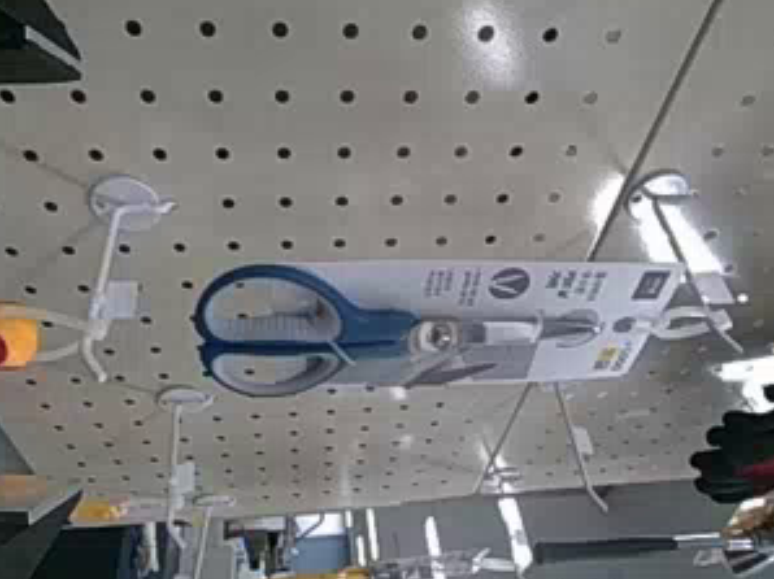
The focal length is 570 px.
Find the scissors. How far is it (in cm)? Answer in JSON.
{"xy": [318, 336], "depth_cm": 23.1}
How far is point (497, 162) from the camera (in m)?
0.286
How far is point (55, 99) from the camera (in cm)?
24.0
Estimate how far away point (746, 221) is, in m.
0.334
